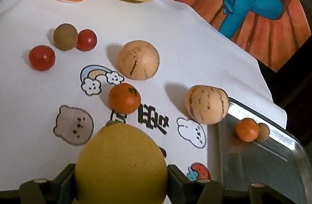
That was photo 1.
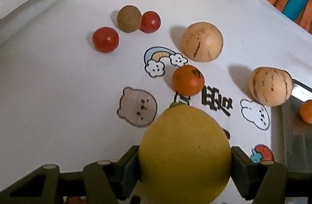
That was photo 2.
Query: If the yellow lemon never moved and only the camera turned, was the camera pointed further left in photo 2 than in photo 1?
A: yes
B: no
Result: A: yes
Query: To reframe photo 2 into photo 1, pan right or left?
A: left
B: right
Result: B: right
